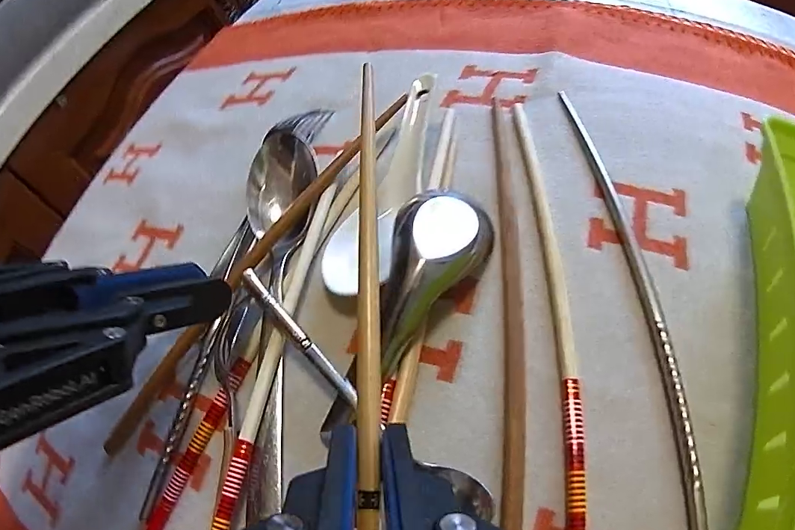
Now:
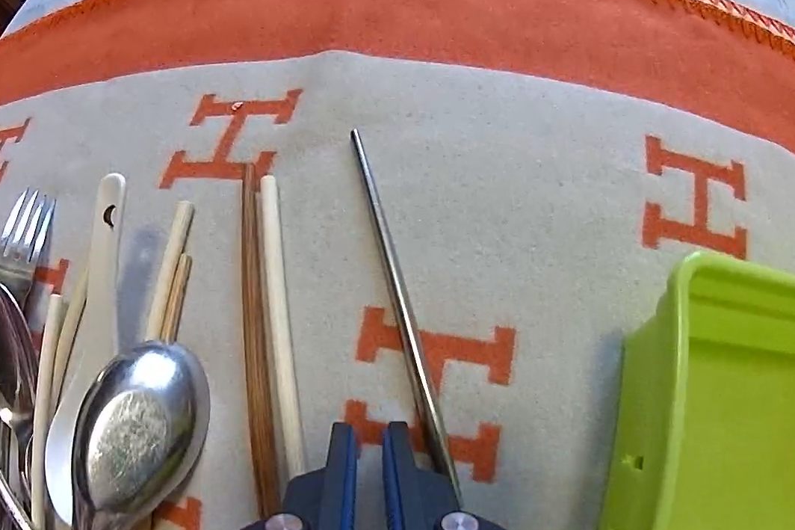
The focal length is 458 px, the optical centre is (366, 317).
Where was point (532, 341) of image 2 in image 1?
[694, 197]
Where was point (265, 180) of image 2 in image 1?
[518, 109]
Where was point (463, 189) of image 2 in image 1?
[643, 124]
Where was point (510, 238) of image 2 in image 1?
[673, 149]
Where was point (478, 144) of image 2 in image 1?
[648, 106]
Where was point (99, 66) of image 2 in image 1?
[364, 44]
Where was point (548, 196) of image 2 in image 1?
[691, 133]
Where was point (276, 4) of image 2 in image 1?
[506, 26]
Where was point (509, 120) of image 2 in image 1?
[663, 97]
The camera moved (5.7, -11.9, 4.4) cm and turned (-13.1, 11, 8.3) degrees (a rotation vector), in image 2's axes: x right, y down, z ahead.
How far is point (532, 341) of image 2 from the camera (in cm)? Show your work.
Same point in image 1: (694, 197)
Lens distortion: too large to triangulate
Estimated depth ≈ 12.7 cm
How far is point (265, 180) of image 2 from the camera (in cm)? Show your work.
Same point in image 1: (518, 109)
Lens distortion: too large to triangulate
Estimated depth ≈ 14.9 cm
